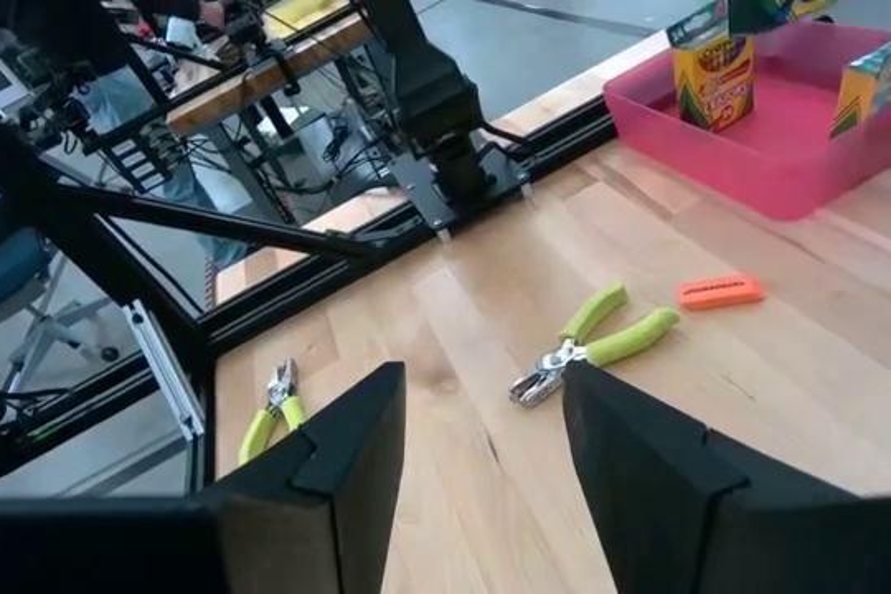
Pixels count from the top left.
the orange eraser at (723, 291) sideways distance from gripper: right by 20.1 centimeters
the pliers at (609, 348) separation from fingertips: 30.9 centimeters
forward gripper travel left to the orange eraser at (723, 291): 27.9 centimeters
